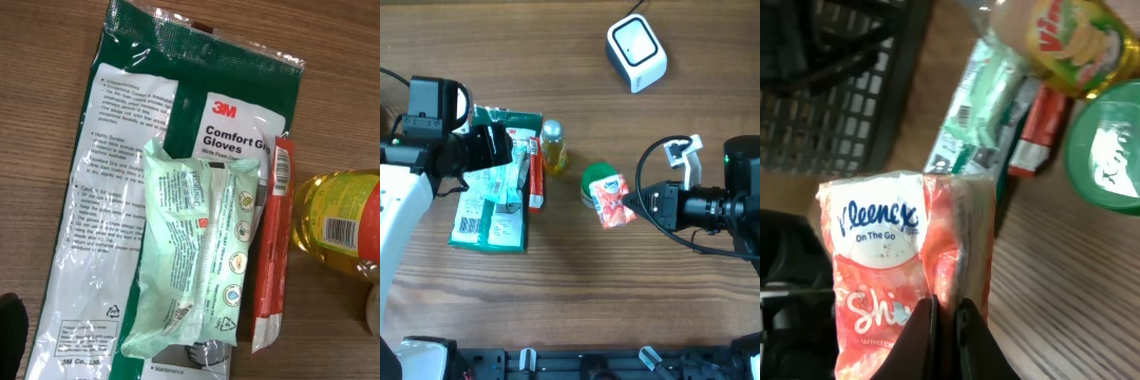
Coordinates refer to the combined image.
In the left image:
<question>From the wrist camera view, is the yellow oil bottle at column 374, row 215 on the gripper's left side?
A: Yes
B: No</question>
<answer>B: No</answer>
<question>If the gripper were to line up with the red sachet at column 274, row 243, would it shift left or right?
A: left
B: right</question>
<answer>B: right</answer>
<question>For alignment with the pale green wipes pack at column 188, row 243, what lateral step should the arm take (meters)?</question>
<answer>left by 0.009m</answer>
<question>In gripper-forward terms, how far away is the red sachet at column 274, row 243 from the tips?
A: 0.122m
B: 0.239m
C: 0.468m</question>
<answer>A: 0.122m</answer>
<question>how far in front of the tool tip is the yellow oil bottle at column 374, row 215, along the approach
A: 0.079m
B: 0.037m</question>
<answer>A: 0.079m</answer>
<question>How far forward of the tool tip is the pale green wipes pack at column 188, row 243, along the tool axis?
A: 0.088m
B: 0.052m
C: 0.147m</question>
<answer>A: 0.088m</answer>
